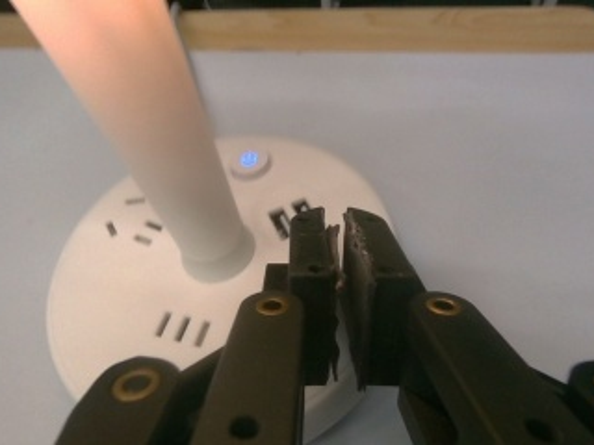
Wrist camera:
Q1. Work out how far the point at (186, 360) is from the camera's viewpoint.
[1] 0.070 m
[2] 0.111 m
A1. [2] 0.111 m

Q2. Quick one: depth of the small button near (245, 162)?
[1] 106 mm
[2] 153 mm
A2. [2] 153 mm

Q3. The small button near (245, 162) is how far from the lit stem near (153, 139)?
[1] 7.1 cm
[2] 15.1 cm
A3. [1] 7.1 cm

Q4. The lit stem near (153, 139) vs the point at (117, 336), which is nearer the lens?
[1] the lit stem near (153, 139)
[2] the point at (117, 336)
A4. [1] the lit stem near (153, 139)

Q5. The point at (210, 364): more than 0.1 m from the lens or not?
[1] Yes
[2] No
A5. [2] No

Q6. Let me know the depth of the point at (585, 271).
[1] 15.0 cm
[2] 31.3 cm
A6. [1] 15.0 cm

